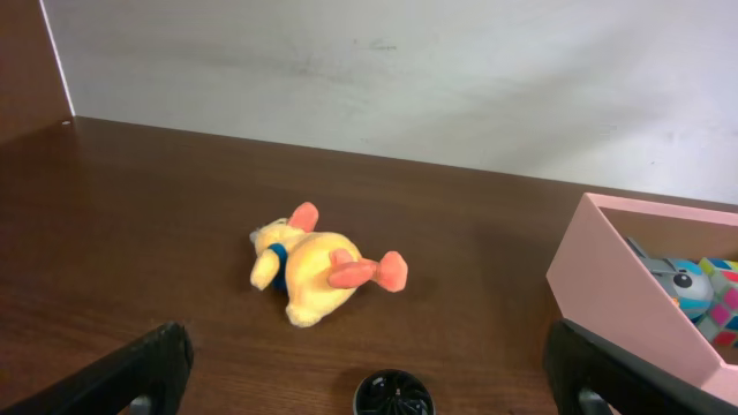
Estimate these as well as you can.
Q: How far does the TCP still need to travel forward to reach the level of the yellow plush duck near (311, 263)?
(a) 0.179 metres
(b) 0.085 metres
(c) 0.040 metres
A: a
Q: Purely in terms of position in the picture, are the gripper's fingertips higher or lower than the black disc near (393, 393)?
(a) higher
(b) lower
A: a
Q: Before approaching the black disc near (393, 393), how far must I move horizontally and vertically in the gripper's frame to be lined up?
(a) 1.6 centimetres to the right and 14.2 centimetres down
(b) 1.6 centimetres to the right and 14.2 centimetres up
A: a
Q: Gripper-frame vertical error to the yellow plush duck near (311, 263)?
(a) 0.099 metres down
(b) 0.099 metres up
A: a
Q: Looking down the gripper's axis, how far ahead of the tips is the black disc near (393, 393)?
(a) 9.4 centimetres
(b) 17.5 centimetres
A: a
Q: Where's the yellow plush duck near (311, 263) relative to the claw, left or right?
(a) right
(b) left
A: b
